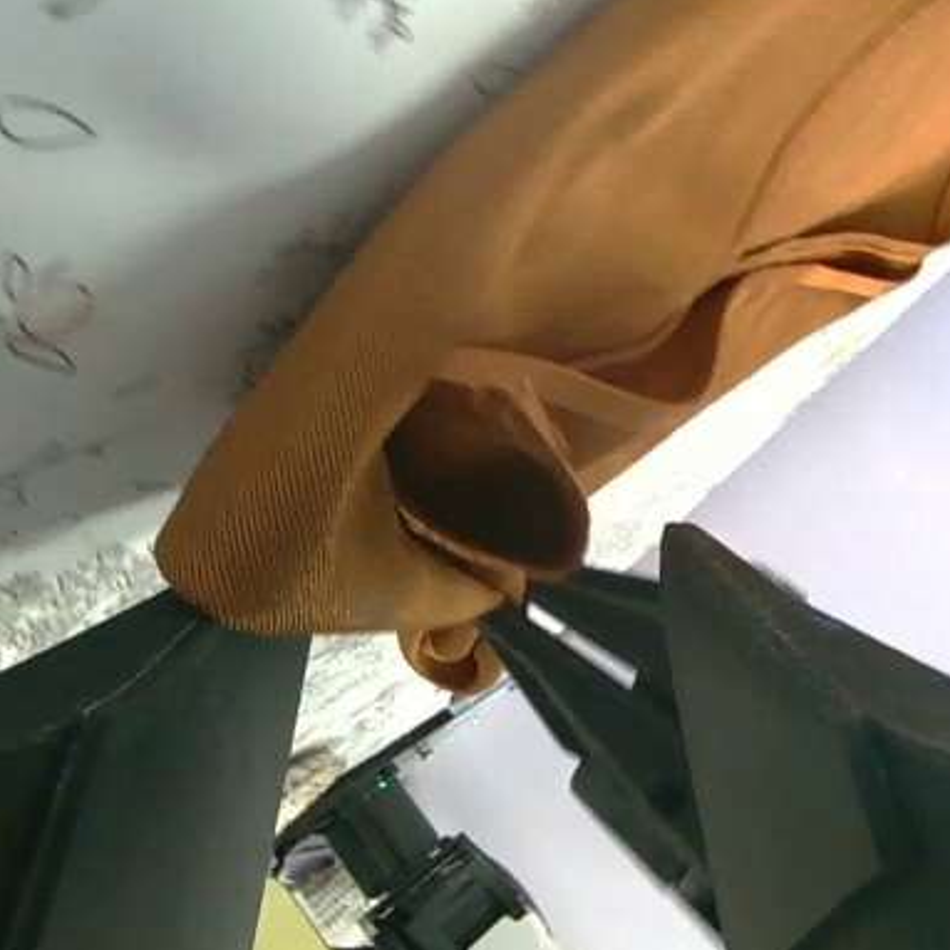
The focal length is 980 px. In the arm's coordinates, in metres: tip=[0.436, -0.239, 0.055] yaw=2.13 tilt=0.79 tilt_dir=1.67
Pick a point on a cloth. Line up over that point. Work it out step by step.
Cloth: at (742, 157)
Spot straight below the gripper: (458, 509)
Gap right in the picture ~ 0.083 m
Gap up in the picture ~ -0.001 m
Picture right, in the arm's axes = (cos(yaw), sin(yaw)) = (cos(2.13), sin(2.13)) = (-0.531, 0.848)
Picture up, in the arm's axes = (-sin(yaw), cos(yaw)) = (-0.848, -0.531)
Move = gap right * picture right + gap up * picture up = 0.083 * (-0.531, 0.848) + (-0.001) * (-0.848, -0.531) = (-0.043, 0.071) m
New position = tip + move = (0.436, -0.239) + (-0.043, 0.071) = (0.393, -0.168) m
Distance to move = sqrt((-0.043)**2 + 0.071**2) = 0.083 m
Lined up before moving (within 0.02 m)? 0.083 >= 0.02, so no
